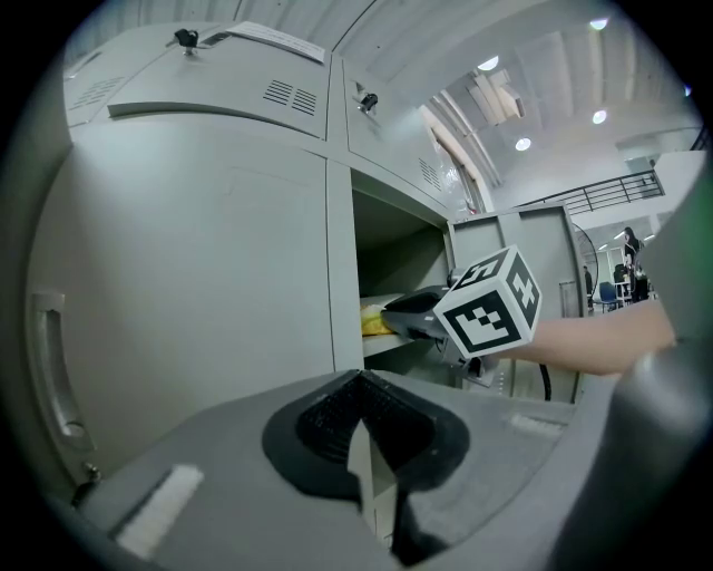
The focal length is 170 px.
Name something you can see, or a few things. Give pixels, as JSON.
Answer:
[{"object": "closed door", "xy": [191, 257]}]

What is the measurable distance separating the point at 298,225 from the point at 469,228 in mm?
332

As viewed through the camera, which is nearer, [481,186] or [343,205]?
[343,205]

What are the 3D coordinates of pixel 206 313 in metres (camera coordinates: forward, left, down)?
(0.081, 0.092, 0.017)

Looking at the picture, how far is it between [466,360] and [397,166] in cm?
28.9

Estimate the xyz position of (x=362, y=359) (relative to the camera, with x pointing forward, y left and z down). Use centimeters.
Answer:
(14.7, -0.4, 6.7)

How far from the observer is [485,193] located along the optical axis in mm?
4124

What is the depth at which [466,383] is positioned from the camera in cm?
27.9

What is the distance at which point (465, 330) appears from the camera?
13.0 centimetres

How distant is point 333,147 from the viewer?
16.1 centimetres

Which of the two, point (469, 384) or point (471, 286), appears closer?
point (471, 286)

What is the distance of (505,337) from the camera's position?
0.343 ft

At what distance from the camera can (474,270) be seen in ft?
0.493

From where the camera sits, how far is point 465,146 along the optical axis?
10.306 ft

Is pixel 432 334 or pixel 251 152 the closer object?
pixel 251 152

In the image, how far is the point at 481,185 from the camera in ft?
13.632

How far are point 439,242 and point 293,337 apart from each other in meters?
0.378

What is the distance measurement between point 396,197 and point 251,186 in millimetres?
195
